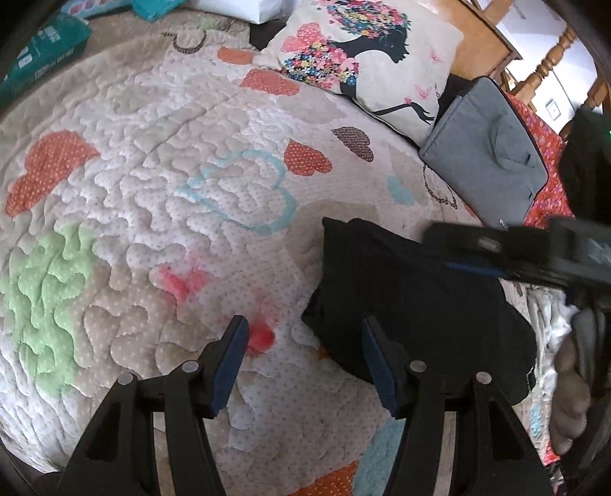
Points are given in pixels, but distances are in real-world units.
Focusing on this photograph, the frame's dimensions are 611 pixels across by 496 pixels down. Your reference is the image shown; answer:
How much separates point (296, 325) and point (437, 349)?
126 mm

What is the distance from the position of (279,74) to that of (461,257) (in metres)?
0.388

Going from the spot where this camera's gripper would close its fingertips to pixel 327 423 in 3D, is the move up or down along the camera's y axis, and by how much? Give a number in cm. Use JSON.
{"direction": "down", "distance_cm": 6.4}

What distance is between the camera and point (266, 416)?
104 millimetres

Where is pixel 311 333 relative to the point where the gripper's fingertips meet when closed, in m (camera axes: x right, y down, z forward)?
(0.004, 0.013, 0.013)

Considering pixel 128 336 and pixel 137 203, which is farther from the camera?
pixel 137 203

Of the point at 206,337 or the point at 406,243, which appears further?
the point at 406,243

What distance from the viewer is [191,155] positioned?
6.58 inches

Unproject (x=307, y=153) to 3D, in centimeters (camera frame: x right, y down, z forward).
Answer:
(0.3, -11.6, 24.2)

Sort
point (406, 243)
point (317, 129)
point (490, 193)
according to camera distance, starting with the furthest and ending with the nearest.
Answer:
point (490, 193) > point (317, 129) > point (406, 243)

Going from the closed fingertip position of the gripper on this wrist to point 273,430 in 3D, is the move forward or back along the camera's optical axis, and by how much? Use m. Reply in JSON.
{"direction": "back", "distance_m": 0.029}

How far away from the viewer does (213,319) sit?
11.8cm

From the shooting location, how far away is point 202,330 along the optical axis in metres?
0.111

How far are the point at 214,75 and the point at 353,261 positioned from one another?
0.310 metres

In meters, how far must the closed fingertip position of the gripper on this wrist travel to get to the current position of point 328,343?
0.026

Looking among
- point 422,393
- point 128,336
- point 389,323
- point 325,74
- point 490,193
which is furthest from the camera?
point 490,193

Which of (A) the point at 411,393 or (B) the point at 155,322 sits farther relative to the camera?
(B) the point at 155,322

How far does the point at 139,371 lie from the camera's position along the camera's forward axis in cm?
8.4

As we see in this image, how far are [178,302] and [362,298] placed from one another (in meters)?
0.118

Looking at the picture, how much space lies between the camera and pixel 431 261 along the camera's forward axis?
203mm

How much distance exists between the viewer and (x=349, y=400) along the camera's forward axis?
0.425 feet

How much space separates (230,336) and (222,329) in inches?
1.08

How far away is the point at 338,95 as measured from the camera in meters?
0.359

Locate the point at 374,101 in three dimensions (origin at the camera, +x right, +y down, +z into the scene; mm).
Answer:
(126, -282, 339)

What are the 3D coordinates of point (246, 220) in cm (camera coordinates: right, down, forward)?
(-4.2, -2.8, 16.5)

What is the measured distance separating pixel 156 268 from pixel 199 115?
0.173 m

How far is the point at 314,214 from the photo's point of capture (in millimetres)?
202
